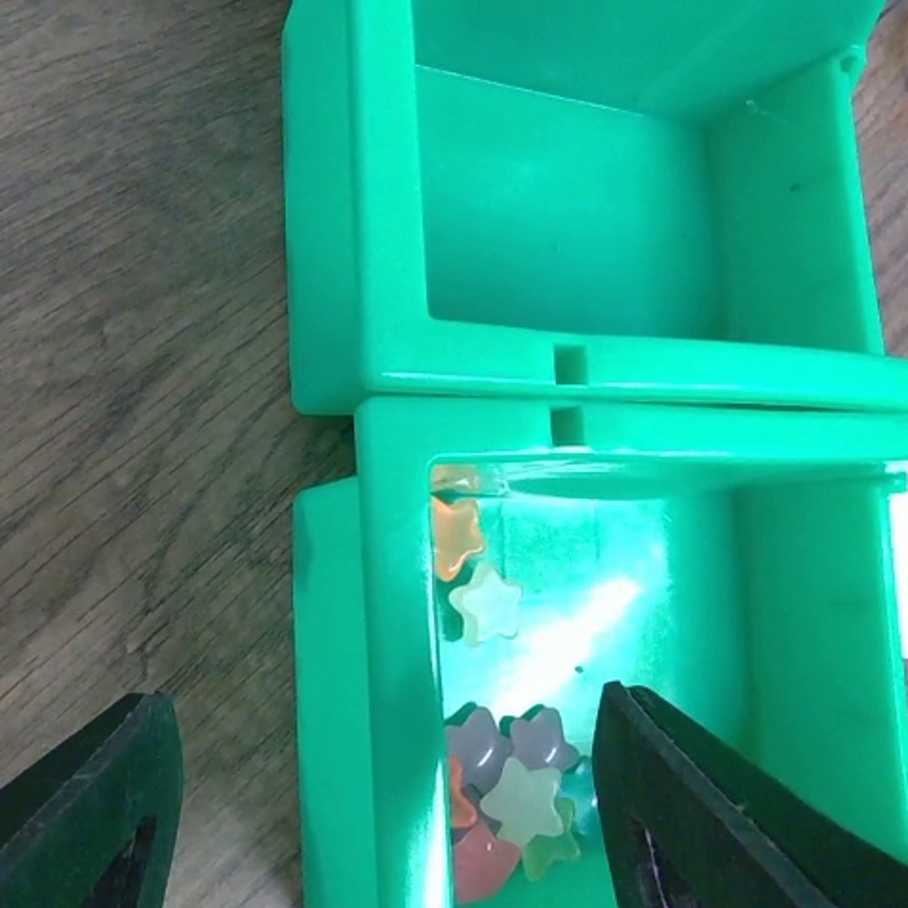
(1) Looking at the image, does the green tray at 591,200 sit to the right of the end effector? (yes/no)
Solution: Yes
